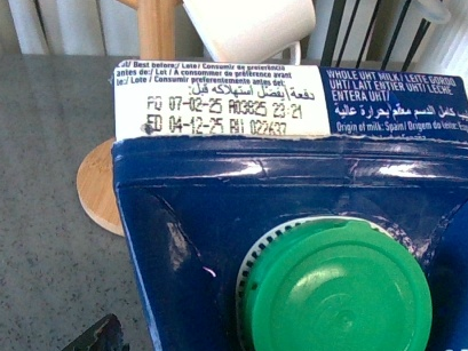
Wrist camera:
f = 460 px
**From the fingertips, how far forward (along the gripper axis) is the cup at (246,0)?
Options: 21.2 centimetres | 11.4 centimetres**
21.2 centimetres

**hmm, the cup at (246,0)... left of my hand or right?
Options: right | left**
left

